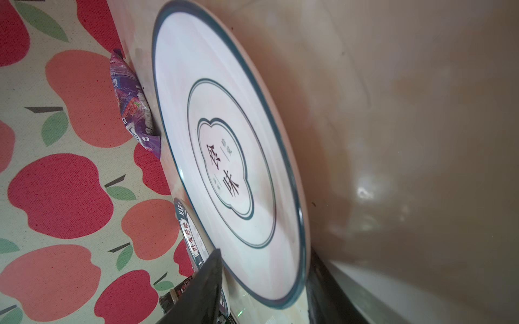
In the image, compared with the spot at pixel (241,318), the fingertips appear higher.
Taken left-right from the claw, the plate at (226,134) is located 2cm to the left.
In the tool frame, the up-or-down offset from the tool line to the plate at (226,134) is 5cm up.
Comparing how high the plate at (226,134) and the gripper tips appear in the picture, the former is higher.
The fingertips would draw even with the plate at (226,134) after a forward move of 4cm.
